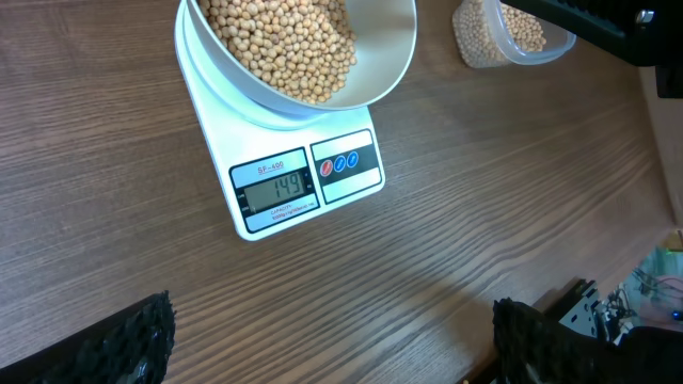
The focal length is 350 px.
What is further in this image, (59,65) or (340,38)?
(340,38)

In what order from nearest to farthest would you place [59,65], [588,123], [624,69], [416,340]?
[59,65] < [416,340] < [588,123] < [624,69]

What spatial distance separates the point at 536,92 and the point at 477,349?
1.232 feet

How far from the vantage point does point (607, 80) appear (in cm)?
63.2

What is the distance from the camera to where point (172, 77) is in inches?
10.63

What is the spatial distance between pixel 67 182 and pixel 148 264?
7.6 centimetres

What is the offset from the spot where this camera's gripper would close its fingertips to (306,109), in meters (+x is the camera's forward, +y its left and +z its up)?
(0.126, 0.022, 0.087)

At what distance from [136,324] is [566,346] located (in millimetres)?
94

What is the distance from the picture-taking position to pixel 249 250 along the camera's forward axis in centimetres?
28.8

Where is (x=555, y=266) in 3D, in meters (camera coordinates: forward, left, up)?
(0.499, -0.309, -0.107)

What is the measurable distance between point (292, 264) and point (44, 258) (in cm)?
17.3

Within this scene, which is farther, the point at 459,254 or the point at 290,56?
the point at 459,254

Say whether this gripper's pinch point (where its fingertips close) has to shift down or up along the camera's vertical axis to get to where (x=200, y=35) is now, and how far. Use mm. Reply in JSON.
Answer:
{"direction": "up", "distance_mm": 127}

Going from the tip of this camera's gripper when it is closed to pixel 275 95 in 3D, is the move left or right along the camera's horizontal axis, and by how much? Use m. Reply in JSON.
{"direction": "left", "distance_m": 0.039}

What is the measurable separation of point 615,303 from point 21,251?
761 mm

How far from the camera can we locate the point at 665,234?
69.7 cm

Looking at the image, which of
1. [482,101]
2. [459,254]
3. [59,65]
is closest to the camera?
[59,65]

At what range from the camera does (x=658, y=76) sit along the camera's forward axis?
159 millimetres

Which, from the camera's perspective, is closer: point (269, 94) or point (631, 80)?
point (269, 94)

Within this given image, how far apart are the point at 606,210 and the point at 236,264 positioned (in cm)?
62.0

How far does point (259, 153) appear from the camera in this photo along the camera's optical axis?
277 mm

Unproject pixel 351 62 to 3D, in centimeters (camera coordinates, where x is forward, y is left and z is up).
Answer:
(29.8, -0.8, 11.2)

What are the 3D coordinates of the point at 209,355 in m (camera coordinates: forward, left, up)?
(0.266, 0.103, -0.126)

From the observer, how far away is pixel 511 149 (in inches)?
18.62

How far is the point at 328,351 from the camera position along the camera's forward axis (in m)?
0.315

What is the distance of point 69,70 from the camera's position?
0.780ft

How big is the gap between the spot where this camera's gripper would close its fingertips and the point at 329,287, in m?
0.233
